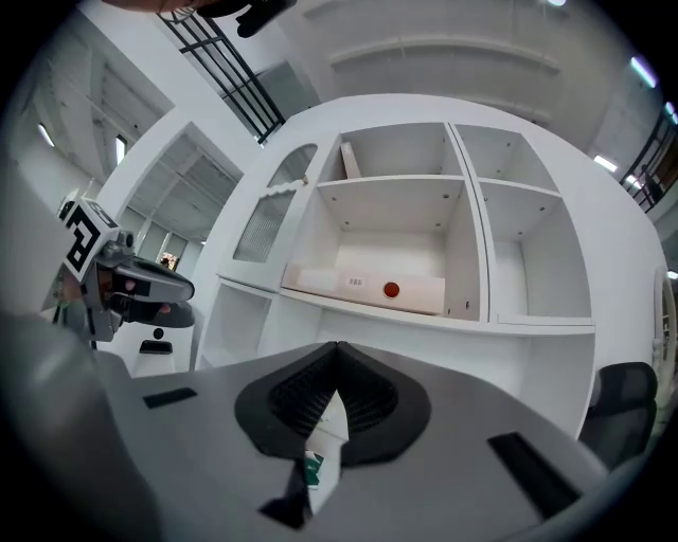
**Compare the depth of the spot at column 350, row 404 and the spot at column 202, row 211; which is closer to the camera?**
spot at column 350, row 404

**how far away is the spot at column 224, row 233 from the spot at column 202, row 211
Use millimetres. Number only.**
2417

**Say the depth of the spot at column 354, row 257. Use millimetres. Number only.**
564

